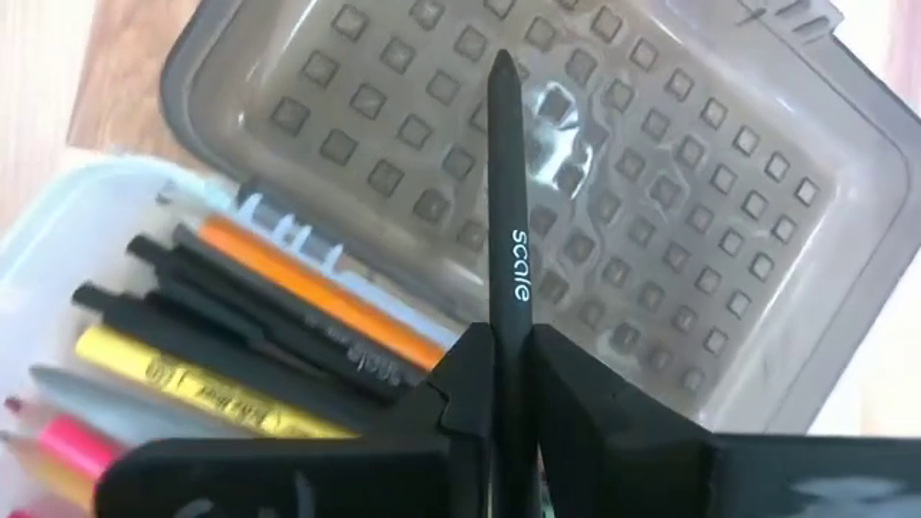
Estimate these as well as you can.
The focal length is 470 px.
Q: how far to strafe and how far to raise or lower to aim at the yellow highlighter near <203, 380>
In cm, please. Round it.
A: 8 centimetres left, 2 centimetres down
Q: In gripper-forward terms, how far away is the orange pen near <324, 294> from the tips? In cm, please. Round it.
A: 3 centimetres
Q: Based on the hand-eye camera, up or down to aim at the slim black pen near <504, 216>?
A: Up
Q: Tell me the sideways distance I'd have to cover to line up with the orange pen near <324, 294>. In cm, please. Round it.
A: 5 centimetres left
